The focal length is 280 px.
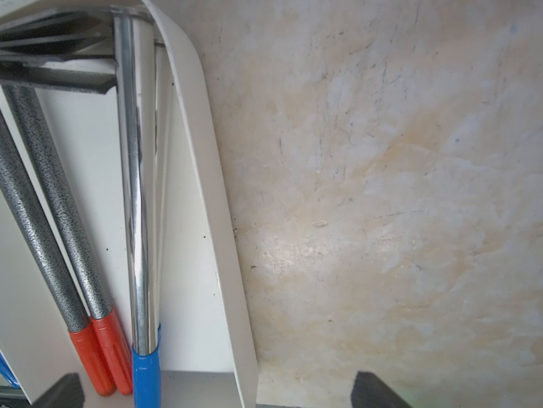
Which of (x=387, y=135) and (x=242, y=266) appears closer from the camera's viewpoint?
(x=387, y=135)

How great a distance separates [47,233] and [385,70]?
0.289m

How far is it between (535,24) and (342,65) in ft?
0.321

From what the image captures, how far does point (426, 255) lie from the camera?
0.241 meters

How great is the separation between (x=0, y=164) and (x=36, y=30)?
100 millimetres

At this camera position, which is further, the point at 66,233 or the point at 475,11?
the point at 66,233

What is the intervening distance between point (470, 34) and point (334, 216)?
0.424ft

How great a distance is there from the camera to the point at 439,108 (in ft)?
0.676

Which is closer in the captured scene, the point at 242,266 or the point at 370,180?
the point at 370,180

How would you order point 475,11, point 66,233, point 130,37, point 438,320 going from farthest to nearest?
point 438,320 → point 66,233 → point 475,11 → point 130,37

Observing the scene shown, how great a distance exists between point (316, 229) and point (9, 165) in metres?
0.250

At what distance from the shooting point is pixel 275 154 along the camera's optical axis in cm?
22.5

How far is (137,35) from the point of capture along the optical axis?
0.141 metres

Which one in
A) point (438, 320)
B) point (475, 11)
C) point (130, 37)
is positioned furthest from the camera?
point (438, 320)

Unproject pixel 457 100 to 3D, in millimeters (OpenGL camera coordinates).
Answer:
(113, 60, -204)

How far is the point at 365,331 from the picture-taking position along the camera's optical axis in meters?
0.271

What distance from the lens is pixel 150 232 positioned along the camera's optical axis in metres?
0.191

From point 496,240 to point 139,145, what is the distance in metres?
0.255

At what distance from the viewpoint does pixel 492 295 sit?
0.245 metres

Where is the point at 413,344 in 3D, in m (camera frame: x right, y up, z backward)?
(0.121, -0.116, -0.269)

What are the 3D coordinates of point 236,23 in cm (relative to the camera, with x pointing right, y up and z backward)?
(-2.6, 11.6, -19.8)

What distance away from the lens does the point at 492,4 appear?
0.613ft

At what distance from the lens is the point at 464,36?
0.632 ft
